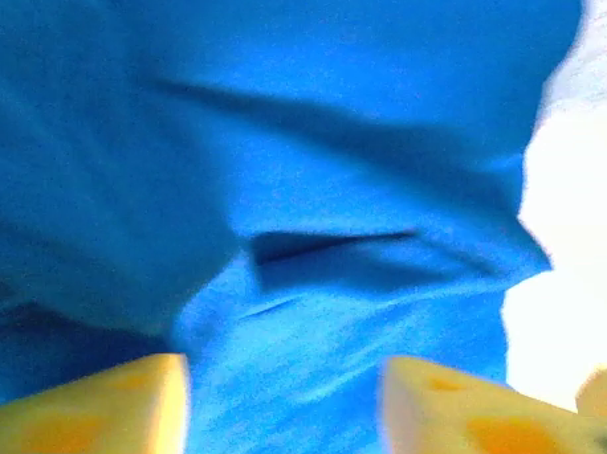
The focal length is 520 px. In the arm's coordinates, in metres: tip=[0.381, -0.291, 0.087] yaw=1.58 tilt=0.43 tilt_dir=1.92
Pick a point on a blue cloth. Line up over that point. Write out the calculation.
Blue cloth: pixel (145, 136)
Going straight down, the gripper lands at: (206, 260)
Error right in the image ≈ -0.012 m
Error up in the image ≈ 0.033 m
Image right, in the arm's axes = (cos(yaw), sin(yaw)) = (cos(1.58), sin(1.58)) = (-0.009, 1.000)
Image up, in the arm's axes = (-sin(yaw), cos(yaw)) = (-1.000, -0.009)
Move = error right × image right + error up × image up = -0.012 × (-0.009, 1.000) + 0.033 × (-1.000, -0.009) = (-0.033, -0.012) m
New position = tip + move = (0.381, -0.291) + (-0.033, -0.012) = (0.348, -0.303) m
Distance to move = √((-0.033)² + (-0.012)²) = 0.035 m
Lined up before the move (within 0.02 m)? 0.035 ≥ 0.02, so no
